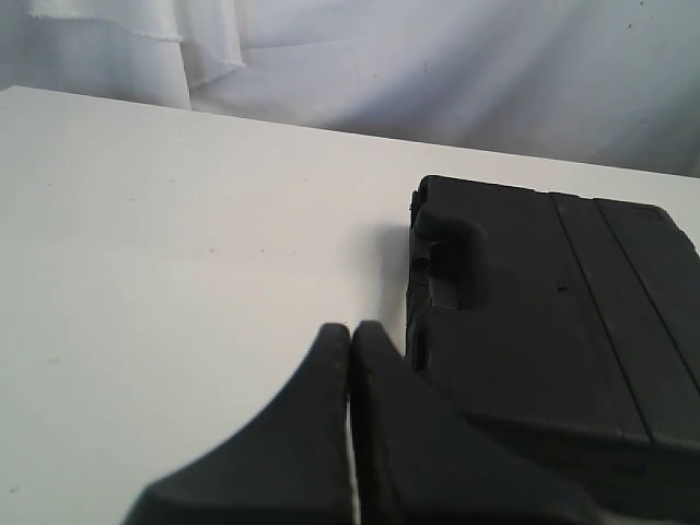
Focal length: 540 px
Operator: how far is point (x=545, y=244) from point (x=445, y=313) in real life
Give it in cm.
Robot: 12.5
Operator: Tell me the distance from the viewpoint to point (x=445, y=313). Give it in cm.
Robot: 31.8
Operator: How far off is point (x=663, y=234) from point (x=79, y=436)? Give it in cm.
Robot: 42.9
